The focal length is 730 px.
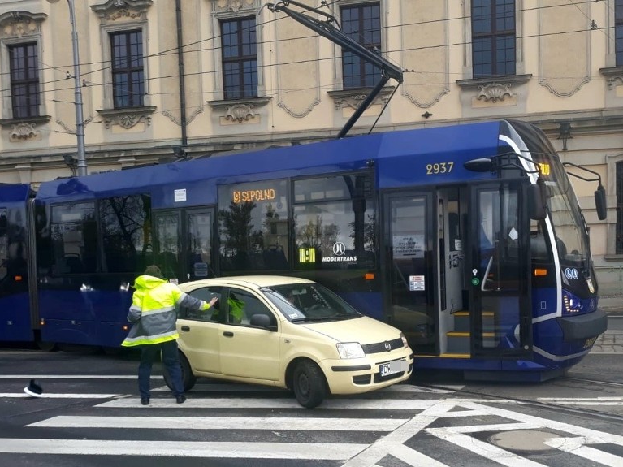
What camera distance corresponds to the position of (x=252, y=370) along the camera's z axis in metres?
8.87

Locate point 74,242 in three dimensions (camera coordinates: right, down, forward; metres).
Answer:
(-4.47, 0.17, 13.73)

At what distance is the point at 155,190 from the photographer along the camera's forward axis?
496 inches

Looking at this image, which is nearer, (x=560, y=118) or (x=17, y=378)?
(x=17, y=378)

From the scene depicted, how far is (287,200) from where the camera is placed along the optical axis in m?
10.9

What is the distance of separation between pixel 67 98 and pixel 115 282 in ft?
47.3

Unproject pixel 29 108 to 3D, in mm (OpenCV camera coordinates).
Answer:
(-10112, -4488, 26129)

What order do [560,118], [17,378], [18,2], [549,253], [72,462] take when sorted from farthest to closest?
[18,2], [560,118], [17,378], [549,253], [72,462]

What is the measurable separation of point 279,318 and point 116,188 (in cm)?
576

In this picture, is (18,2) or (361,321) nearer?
(361,321)

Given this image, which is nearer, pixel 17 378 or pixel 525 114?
pixel 17 378

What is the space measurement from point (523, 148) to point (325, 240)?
118 inches

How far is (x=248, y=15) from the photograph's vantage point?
76.5 feet

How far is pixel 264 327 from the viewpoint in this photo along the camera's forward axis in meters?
8.74

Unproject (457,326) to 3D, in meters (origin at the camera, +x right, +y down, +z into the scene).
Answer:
(1.93, 1.24, 9.69)

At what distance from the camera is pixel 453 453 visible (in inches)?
254

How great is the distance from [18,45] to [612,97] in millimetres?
19899

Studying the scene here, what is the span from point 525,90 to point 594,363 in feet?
38.4

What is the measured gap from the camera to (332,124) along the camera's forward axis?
22.4 metres

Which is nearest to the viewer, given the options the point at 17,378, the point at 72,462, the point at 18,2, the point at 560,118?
the point at 72,462

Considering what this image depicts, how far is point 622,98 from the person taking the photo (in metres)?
20.1

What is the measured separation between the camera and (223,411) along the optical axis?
335 inches

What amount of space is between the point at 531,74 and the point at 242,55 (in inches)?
354
